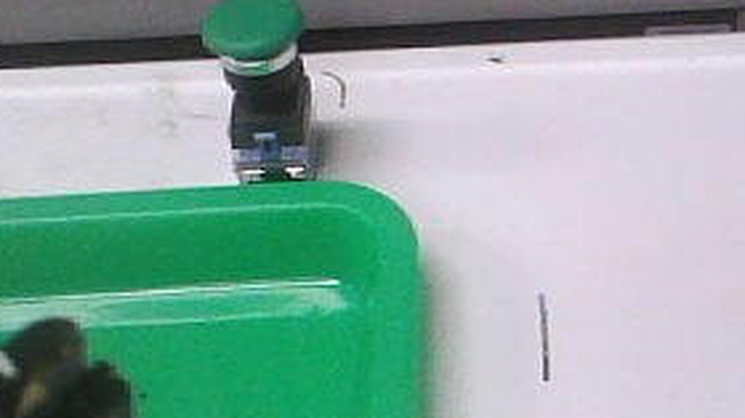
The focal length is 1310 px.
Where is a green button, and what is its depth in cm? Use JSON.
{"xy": [259, 22], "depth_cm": 48.8}
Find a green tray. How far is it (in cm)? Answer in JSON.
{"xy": [259, 307], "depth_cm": 47.4}
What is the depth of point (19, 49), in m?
0.595
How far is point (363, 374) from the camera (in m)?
0.445
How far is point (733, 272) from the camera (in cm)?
48.0
